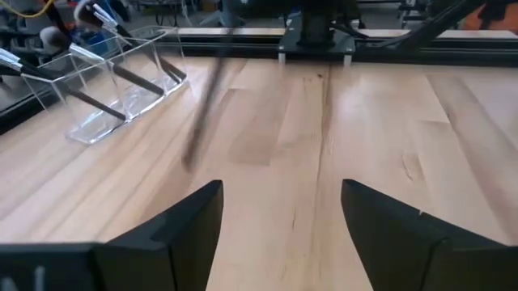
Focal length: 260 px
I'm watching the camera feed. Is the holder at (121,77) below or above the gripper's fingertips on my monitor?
above

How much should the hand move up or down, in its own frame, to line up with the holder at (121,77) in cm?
up by 2.8

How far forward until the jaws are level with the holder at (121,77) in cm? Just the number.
22.9

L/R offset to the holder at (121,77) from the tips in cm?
left by 18.0

